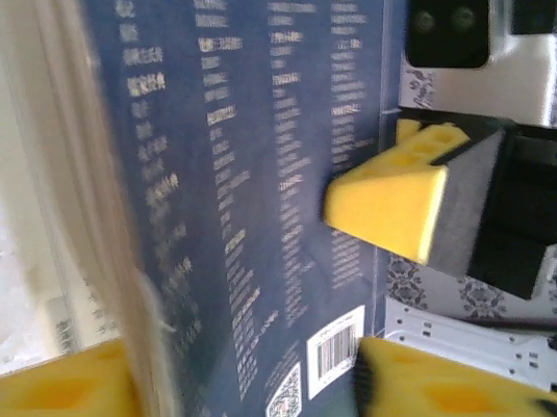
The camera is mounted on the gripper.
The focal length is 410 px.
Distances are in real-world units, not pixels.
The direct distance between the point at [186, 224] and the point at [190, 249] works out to 0.006 meters.
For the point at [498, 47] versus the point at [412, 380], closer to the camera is the point at [412, 380].
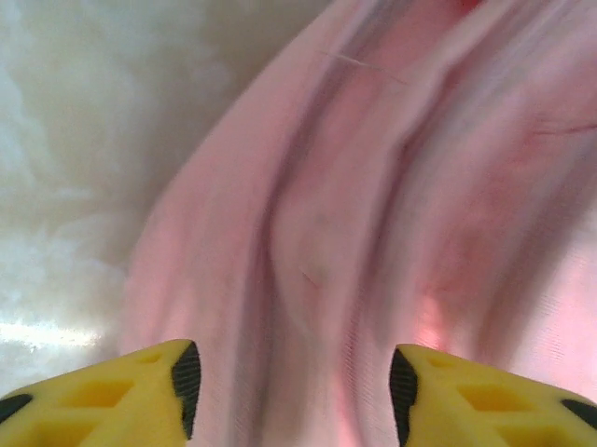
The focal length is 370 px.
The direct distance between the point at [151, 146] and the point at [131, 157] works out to 0.011 meters.
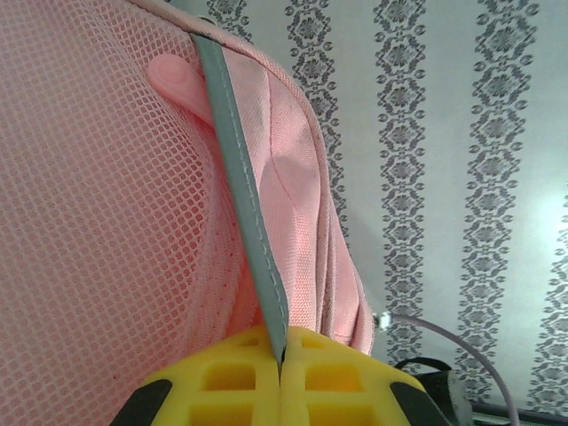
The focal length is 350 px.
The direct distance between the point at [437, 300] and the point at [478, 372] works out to 0.197 meters.
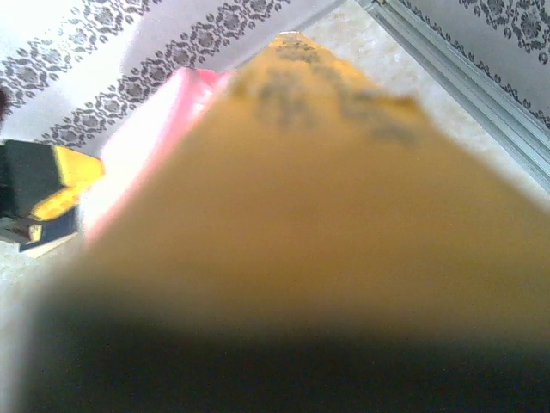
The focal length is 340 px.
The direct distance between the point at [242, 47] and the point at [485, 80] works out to 0.446 meters.
